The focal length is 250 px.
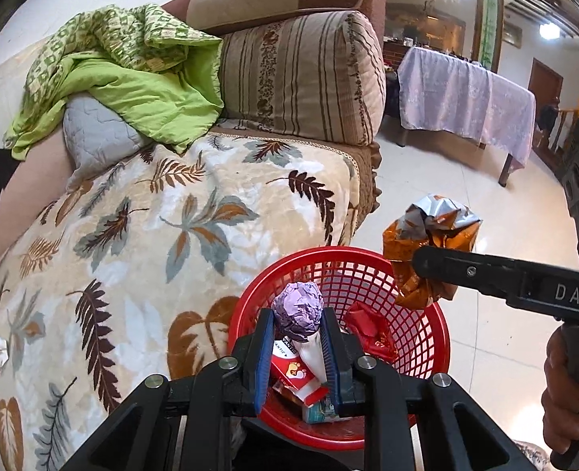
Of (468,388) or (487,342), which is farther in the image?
(487,342)

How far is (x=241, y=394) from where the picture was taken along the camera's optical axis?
0.07 meters

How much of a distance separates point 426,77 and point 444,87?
13.5cm

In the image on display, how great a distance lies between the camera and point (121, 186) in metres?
0.44

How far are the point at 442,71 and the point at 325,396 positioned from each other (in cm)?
174.2

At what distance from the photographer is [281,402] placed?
9.41 inches

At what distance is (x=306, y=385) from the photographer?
0.770ft

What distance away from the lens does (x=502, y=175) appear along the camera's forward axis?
50.09 inches

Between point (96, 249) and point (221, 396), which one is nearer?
point (221, 396)

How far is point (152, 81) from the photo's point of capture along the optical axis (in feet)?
1.73

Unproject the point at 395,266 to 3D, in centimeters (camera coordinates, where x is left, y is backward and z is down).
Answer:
(-7.0, -15.3, 2.0)

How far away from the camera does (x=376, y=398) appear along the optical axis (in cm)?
5.7

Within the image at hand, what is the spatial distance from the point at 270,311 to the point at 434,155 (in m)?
1.84

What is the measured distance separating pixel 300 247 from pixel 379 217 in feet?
2.50

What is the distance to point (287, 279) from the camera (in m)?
0.27

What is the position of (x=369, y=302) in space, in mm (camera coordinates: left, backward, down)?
(-101, -295, 84)

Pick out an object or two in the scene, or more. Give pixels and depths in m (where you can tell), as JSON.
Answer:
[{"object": "red plastic mesh basket", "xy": [427, 329]}, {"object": "crumpled purple paper ball", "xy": [298, 314], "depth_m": 0.104}]
